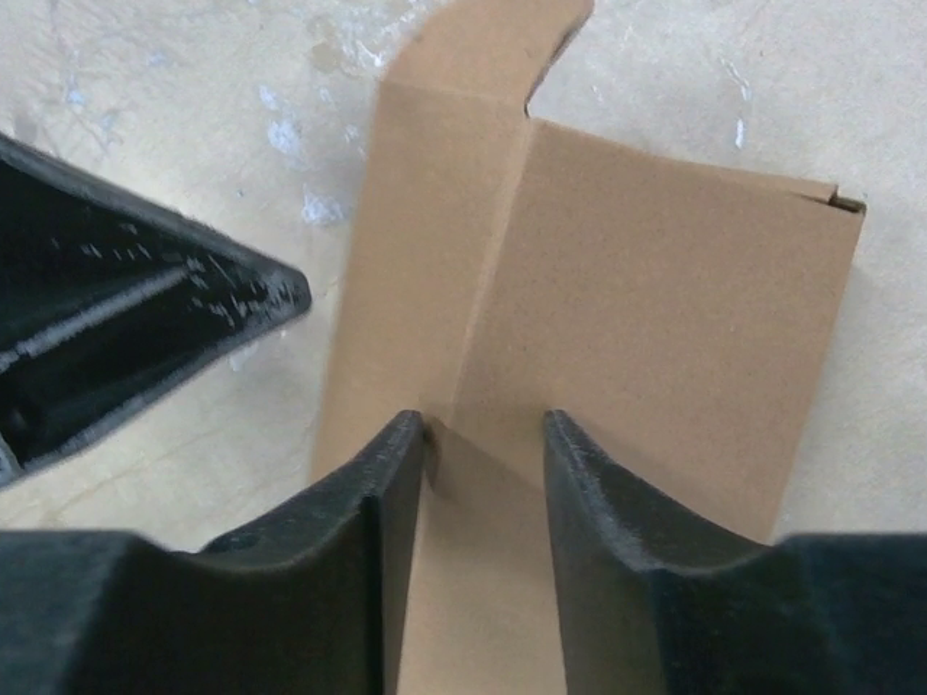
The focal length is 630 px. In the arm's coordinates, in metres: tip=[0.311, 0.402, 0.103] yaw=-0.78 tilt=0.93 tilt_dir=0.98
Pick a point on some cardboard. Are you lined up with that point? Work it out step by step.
Cardboard: at (593, 278)
Where the gripper would land if lowered vertically: (481, 421)
Error right in the picture ~ 0.026 m
Error up in the picture ~ 0.033 m
Picture right, in the arm's axes = (cos(yaw), sin(yaw)) = (cos(-0.78), sin(-0.78)) = (0.711, -0.703)
Picture up, in the arm's axes = (-sin(yaw), cos(yaw)) = (0.703, 0.711)
Move = error right * picture right + error up * picture up = 0.026 * (0.711, -0.703) + 0.033 * (0.703, 0.711) = (0.042, 0.005) m
Target = tip + move = (0.311, 0.402) + (0.042, 0.005) = (0.353, 0.407) m
Length of the move = sqrt(0.042**2 + 0.005**2) = 0.042 m
Lined up (within 0.02 m)? 0.042 >= 0.02, so no
